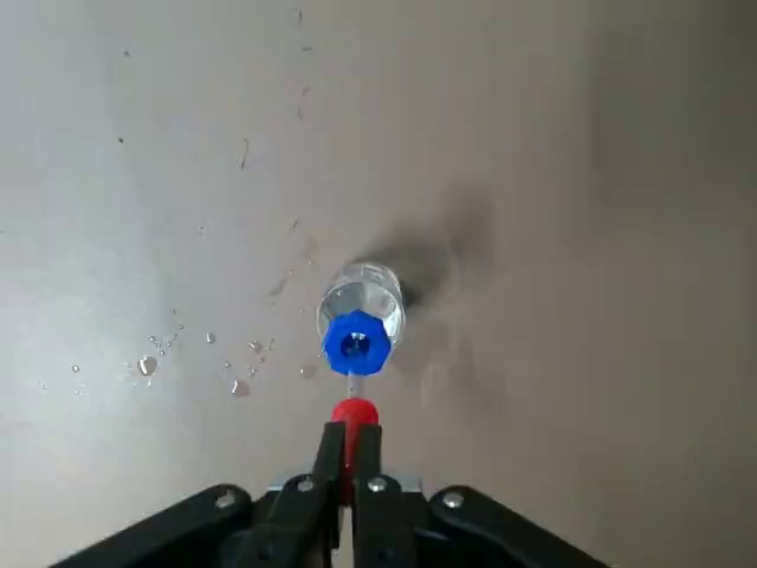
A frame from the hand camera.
Quick check: is the blue cap at pixel (x=356, y=342) too wide for fingers that open to 0.016 meters? (yes/no)

Yes

Looking through the camera, how would the blue cap at pixel (x=356, y=342) have to move, left/right, up/down and forward/back, to end up at the blue-capped bottle at pixel (x=361, y=310)? In meters, please.

Right: 0.002 meters / up: 0.017 meters / forward: 0.010 meters

